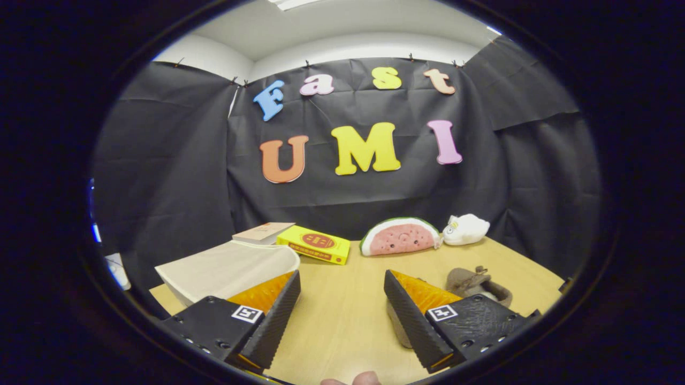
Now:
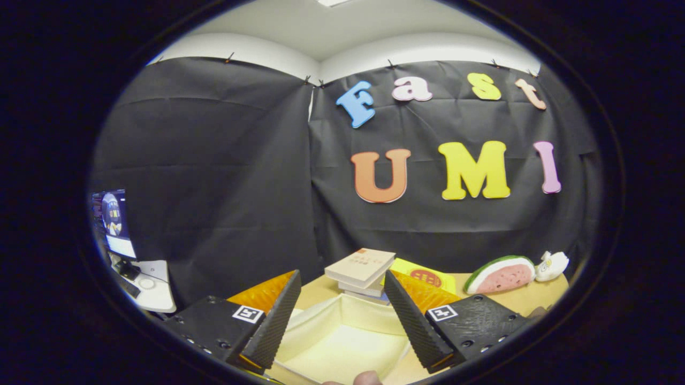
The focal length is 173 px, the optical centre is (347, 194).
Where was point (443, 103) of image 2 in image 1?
[342, 95]
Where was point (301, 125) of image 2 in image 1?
[221, 121]
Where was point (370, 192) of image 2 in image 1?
[275, 174]
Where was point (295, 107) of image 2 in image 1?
[218, 105]
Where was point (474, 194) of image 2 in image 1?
[364, 169]
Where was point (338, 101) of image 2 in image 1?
[255, 99]
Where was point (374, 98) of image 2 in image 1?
[285, 94]
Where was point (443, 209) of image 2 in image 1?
[339, 184]
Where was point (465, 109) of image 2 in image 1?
[361, 99]
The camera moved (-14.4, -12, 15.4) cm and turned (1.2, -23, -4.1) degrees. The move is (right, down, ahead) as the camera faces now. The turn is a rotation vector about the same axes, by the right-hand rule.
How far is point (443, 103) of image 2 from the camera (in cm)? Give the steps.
Match in image 1: (342, 95)
Lens distortion: too large to triangulate
Depth ~ 69.3 cm
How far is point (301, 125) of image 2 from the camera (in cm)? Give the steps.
Match in image 1: (221, 121)
Lens distortion: too large to triangulate
Depth ~ 104.3 cm
